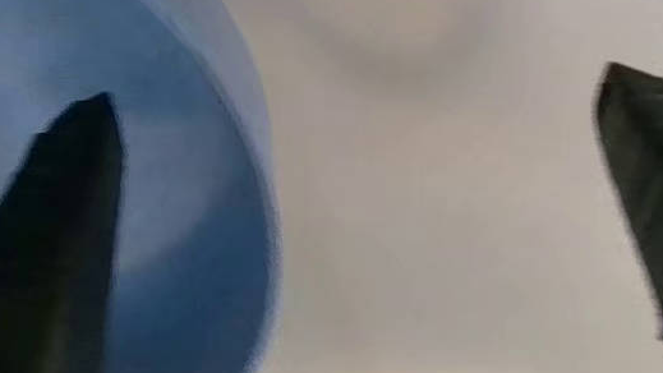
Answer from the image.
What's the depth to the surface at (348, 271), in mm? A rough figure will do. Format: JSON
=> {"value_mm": 289}
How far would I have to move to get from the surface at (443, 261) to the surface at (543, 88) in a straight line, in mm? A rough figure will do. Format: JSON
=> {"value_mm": 72}
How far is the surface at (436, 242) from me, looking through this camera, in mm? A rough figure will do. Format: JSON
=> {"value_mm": 266}
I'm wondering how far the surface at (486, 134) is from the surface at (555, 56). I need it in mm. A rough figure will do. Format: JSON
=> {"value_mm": 31}
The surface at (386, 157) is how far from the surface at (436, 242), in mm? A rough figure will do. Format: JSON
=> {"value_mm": 33}
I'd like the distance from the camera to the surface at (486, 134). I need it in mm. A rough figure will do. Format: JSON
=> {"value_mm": 237}
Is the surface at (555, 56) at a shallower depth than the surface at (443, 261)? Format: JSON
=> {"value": true}
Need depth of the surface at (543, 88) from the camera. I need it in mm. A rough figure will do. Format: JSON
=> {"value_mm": 223}
